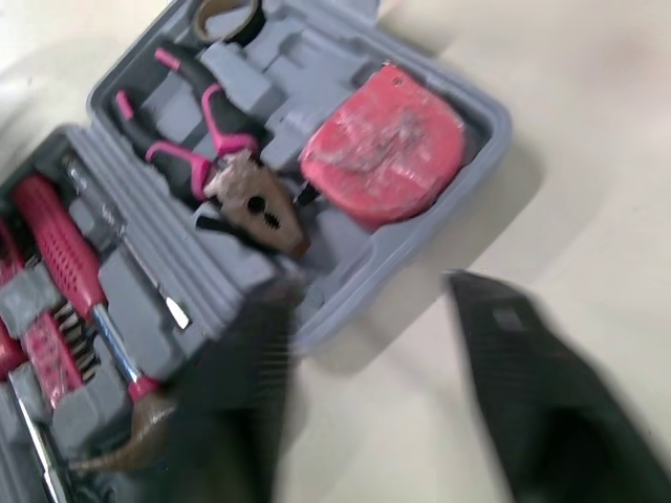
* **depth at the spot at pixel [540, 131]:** 152 millimeters.
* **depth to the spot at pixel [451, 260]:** 150 millimeters.
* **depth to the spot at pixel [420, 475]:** 132 millimeters.
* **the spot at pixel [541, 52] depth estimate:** 160 millimeters.
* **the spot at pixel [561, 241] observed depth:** 137 millimeters.
